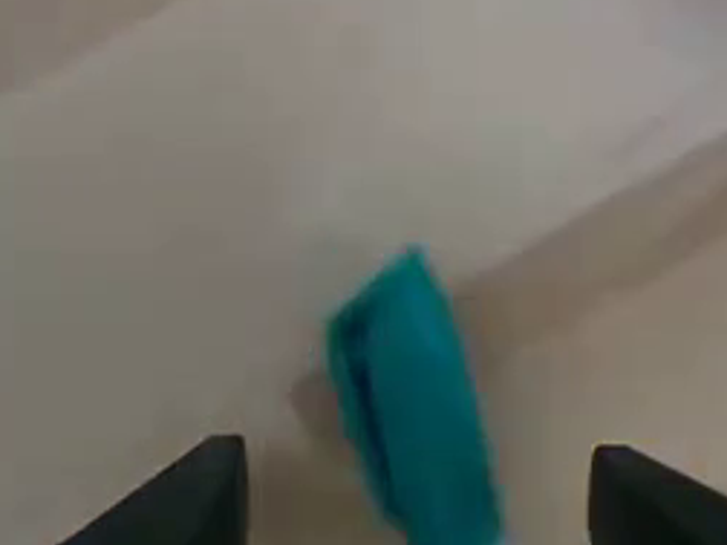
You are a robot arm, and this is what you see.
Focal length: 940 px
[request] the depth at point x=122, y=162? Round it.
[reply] Looks like 10 centimetres.
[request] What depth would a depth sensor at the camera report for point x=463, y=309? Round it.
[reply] It's roughly 11 centimetres from the lens.
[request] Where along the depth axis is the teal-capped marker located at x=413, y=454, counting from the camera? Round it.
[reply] 11 centimetres, roughly.
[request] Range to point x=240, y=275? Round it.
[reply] 11 centimetres or so.
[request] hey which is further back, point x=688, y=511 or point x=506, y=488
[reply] Point x=506, y=488, it's more distant.
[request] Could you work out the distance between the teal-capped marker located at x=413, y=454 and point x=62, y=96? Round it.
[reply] I get 5 centimetres.
